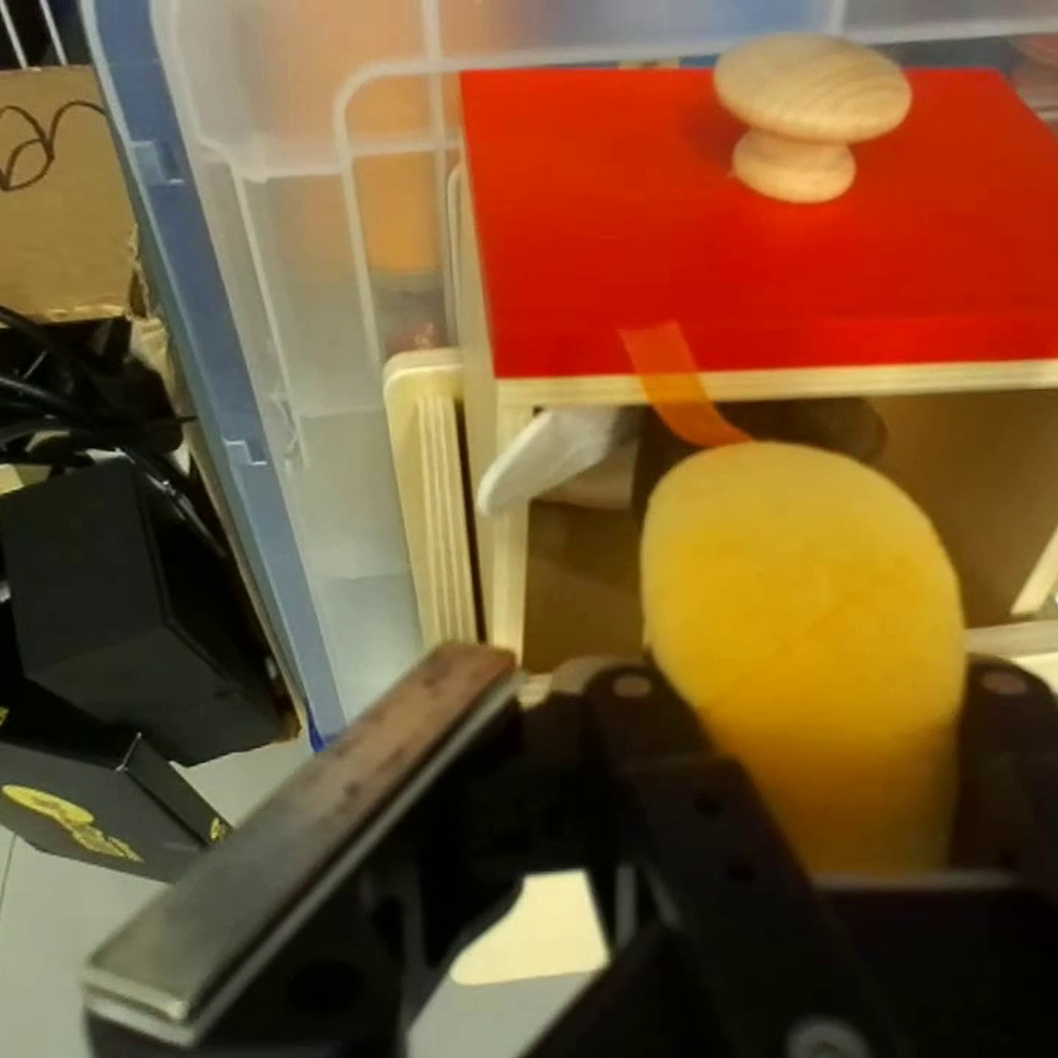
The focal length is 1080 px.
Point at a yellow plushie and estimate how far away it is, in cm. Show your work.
Position in the image: (804, 617)
Opposite edges: (642, 609), (960, 588)
Size in the image = sqrt((960 - 642)**2 + (609 - 588)**2) = 319 px
Real size ~ 4.0 cm
Depth = focal length * real size / size in the image = 1080 * 4.0 / 319 = 13.5 cm
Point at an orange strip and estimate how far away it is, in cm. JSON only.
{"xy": [684, 385], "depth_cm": 16.6}
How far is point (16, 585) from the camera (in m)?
0.44
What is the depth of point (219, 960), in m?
0.08
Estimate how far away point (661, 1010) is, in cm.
8.2
